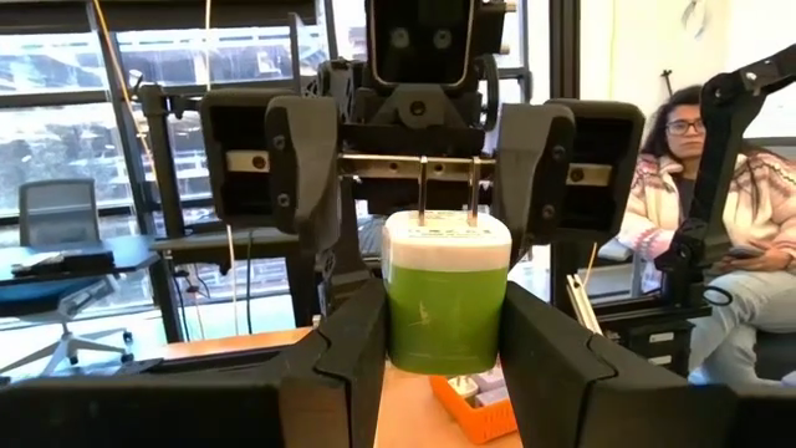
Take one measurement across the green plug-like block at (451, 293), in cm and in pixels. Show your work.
True size ≈ 2.7 cm
Edges: (388, 293), (504, 293)
Size in the image = 504 − 388 = 116 px
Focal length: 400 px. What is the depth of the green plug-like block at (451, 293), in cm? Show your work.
Depth = focal length × true size / size in the image = 400 × 2.7 / 116 = 9.3 cm
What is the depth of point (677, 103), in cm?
122.4
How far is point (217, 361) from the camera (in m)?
0.671
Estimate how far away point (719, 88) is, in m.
0.628
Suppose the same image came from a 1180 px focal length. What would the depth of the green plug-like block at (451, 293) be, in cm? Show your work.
Depth = focal length × true size / size in the image = 1180 × 2.7 / 116 = 27.5 cm
